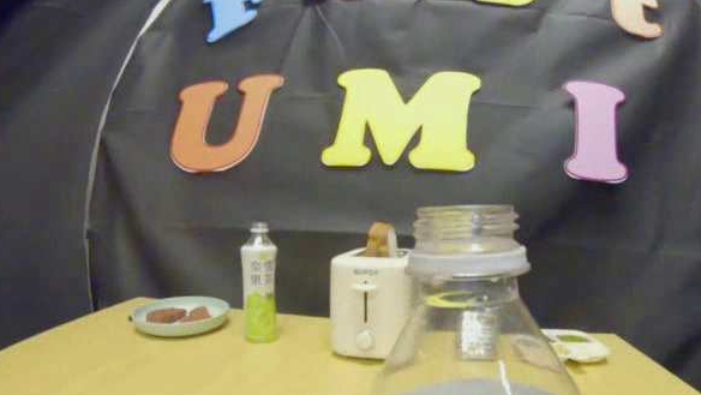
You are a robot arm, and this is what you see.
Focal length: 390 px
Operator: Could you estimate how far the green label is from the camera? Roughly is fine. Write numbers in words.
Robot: Sixty-one centimetres.
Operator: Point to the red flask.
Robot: Not visible.
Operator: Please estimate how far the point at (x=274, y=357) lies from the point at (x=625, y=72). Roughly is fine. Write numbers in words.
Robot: One hundred seven centimetres.
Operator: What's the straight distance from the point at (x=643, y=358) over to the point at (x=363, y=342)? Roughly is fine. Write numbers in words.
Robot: Forty-nine centimetres.
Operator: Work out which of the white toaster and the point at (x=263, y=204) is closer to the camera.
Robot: The white toaster.
